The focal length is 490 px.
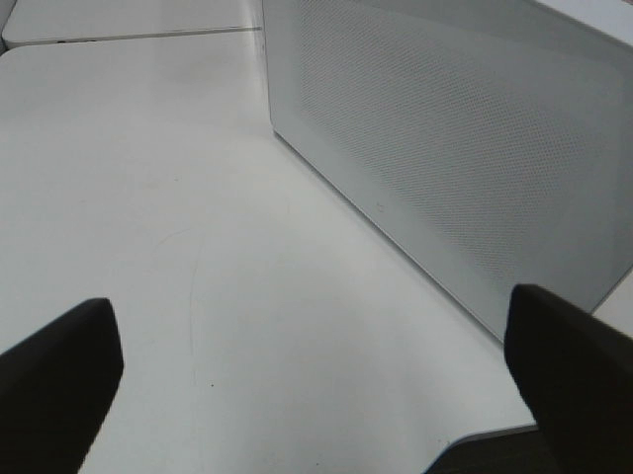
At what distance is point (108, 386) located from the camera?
115mm

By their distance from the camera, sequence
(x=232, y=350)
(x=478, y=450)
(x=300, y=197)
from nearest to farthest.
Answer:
(x=478, y=450), (x=232, y=350), (x=300, y=197)

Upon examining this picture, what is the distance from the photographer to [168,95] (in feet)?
1.955

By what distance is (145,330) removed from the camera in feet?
1.308

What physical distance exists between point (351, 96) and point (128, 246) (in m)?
0.244

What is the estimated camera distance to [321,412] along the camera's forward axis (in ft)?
1.177

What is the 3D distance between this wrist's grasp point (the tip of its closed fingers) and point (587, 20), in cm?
19.2

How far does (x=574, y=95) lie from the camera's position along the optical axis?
0.236 m

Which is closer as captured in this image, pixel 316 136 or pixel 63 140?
pixel 316 136

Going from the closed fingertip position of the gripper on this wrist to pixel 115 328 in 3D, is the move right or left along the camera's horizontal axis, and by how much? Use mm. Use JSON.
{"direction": "left", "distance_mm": 49}

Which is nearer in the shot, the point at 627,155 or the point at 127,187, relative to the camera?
the point at 627,155

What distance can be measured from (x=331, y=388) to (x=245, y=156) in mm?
267

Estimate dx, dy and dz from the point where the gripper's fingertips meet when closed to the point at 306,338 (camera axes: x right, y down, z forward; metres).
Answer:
(-0.007, 0.068, 0.275)

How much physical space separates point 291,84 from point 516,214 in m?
0.252

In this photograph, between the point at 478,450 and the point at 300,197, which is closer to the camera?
the point at 478,450

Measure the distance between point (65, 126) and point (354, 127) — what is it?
350mm

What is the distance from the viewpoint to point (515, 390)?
37.2 centimetres

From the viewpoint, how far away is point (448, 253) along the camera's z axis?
0.386m

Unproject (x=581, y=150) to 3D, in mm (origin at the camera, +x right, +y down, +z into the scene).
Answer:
(133, -32, 247)

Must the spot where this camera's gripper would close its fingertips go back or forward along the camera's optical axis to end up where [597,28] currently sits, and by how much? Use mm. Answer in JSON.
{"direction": "forward", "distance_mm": 89}

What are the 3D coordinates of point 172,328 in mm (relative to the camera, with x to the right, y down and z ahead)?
(-116, 92, 399)

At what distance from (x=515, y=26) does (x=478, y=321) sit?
0.246 metres

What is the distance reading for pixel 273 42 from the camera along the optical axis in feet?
1.487

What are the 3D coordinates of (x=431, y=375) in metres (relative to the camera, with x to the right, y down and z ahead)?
(0.090, 0.123, 0.377)

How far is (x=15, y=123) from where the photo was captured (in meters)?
0.559

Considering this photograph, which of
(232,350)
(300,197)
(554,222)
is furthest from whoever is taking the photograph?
(300,197)

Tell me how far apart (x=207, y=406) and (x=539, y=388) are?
301 millimetres
